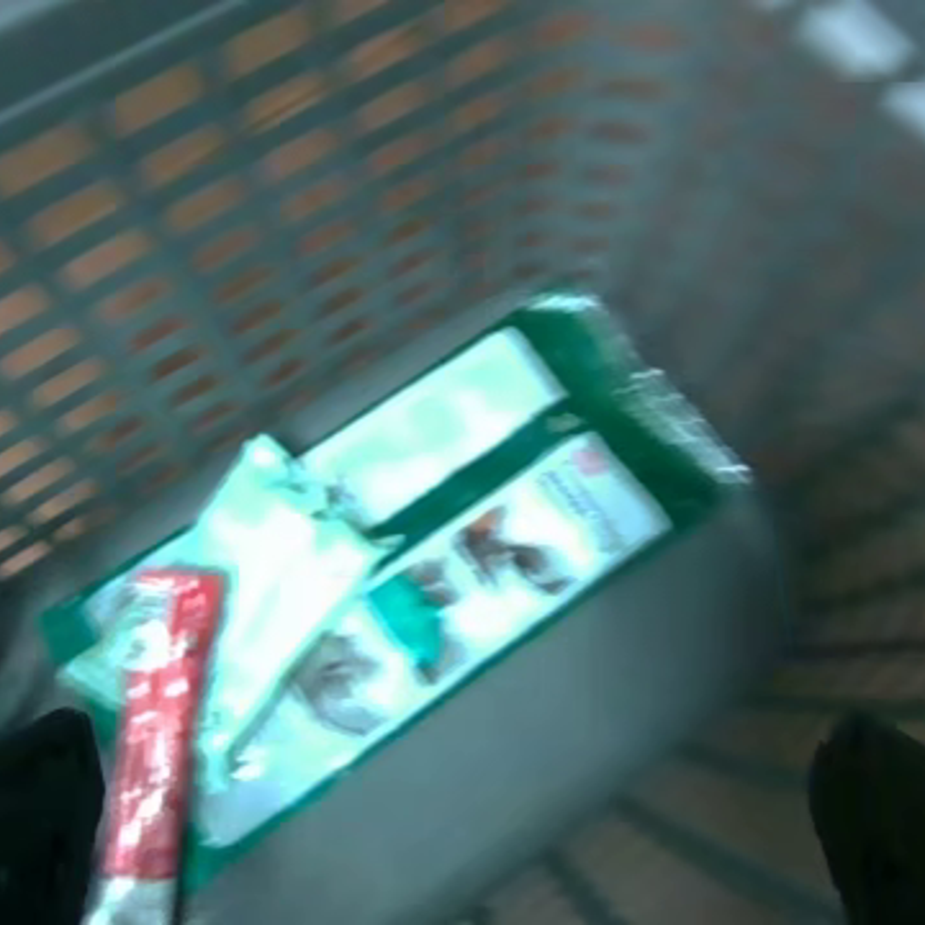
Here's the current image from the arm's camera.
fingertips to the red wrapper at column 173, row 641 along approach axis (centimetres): 20.6
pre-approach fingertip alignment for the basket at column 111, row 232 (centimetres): left: 11.1 and up: 2.0
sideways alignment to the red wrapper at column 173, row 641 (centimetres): left: 11.4
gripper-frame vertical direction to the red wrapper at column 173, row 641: down
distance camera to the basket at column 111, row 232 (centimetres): 27.3
